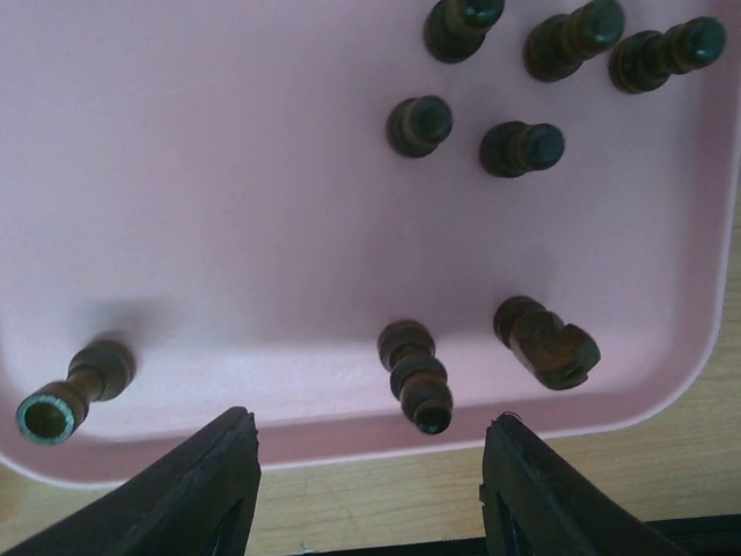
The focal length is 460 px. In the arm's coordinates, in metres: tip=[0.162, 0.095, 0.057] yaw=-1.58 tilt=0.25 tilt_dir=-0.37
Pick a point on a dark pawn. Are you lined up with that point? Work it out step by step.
Dark pawn: at (564, 41)
Spot straight below the gripper: (363, 354)
Offset right in the picture: about 0.047 m
Offset up in the picture: about 0.085 m
Picture right, in the arm's axes = (cos(yaw), sin(yaw)) = (cos(-1.58), sin(-1.58)) = (-0.009, -1.000)
Picture up, in the arm's axes = (-sin(yaw), cos(yaw)) = (1.000, -0.009)
Move = offset right * picture right + offset up * picture up = 0.047 * (-0.009, -1.000) + 0.085 * (1.000, -0.009) = (0.085, -0.048) m
Target = tip + move = (0.162, 0.095) + (0.085, -0.048) = (0.247, 0.047) m
Distance to move = sqrt(0.085^2 + (-0.048)^2) = 0.098 m
Lined up (within 0.02 m)? 0.098 >= 0.02, so no
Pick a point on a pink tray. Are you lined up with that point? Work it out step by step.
Pink tray: at (212, 207)
Spot straight below the gripper: (363, 354)
Offset right in the picture: about -0.042 m
Offset up in the picture: about 0.046 m
Picture right, in the arm's axes = (cos(yaw), sin(yaw)) = (cos(-1.58), sin(-1.58)) = (-0.009, -1.000)
Picture up, in the arm's axes = (-sin(yaw), cos(yaw)) = (1.000, -0.009)
Move = offset right * picture right + offset up * picture up = -0.042 * (-0.009, -1.000) + 0.046 * (1.000, -0.009) = (0.046, 0.042) m
Target = tip + move = (0.162, 0.095) + (0.046, 0.042) = (0.208, 0.137) m
Distance to move = sqrt(0.046^2 + 0.042^2) = 0.062 m
Lined up (within 0.02 m)? 0.062 >= 0.02, so no
